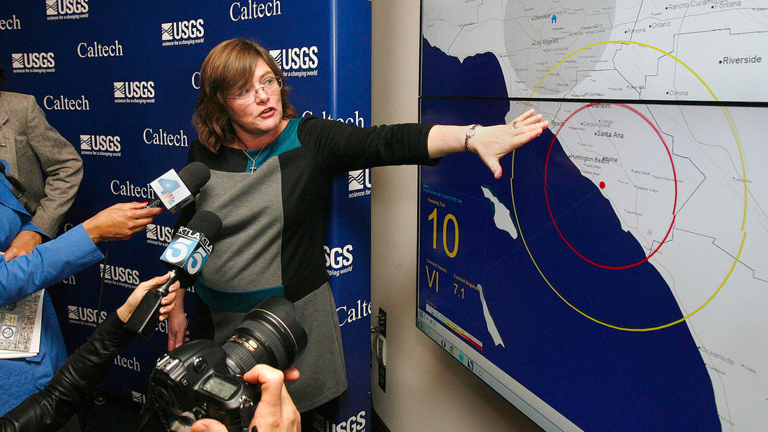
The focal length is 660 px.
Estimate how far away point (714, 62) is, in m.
0.86
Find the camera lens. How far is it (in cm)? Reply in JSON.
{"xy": [267, 337], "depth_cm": 97.5}
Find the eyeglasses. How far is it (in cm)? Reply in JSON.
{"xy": [251, 93], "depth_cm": 133.8}
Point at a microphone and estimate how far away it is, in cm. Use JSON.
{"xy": [179, 267], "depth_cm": 110.7}
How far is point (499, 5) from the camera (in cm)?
122.5
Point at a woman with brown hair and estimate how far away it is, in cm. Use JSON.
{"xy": [294, 199], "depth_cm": 137.0}
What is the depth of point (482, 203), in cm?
132.5
